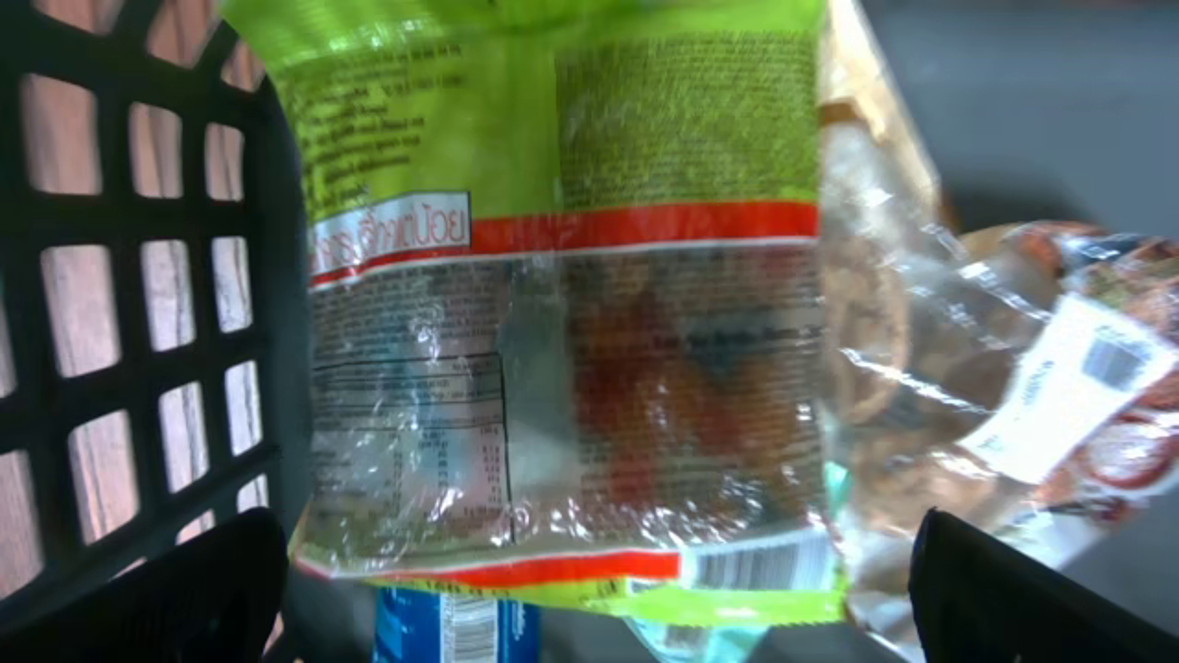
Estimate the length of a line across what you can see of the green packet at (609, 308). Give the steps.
Actual span ≈ 12.3 cm
Edge pixels: (312, 318), (817, 302)
Apparent span = √((817 - 312)² + (318 - 302)²) = 505 px
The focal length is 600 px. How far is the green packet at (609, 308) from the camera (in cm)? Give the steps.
Distance = focal length · actual span / apparent span = 600 · 12.3 / 505 = 14.6 cm
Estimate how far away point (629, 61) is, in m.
0.138
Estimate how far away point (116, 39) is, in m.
0.125
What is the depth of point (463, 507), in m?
0.136
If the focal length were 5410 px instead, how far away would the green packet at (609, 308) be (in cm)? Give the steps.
Distance = focal length · actual span / apparent span = 5410 · 12.3 / 505 = 131.8 cm
